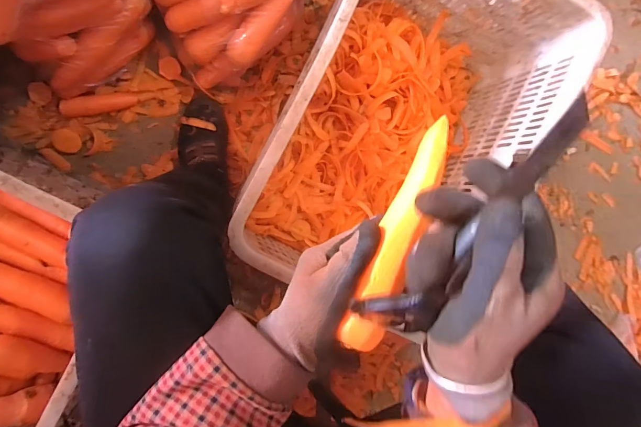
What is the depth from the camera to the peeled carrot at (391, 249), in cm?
30.4
